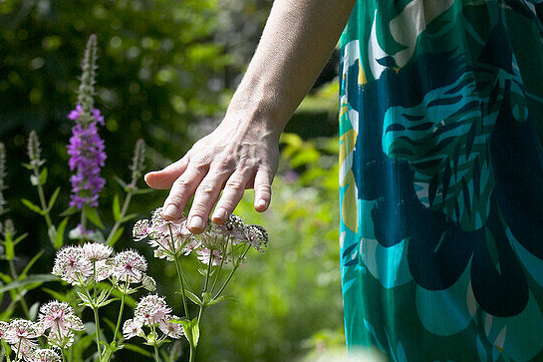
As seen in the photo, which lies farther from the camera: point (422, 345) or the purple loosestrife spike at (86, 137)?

The purple loosestrife spike at (86, 137).

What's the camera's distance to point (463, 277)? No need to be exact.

1.8m.

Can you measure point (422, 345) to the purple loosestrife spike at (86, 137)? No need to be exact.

0.7m.

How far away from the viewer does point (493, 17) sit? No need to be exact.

1.8m.

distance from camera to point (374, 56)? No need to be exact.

1.8m.

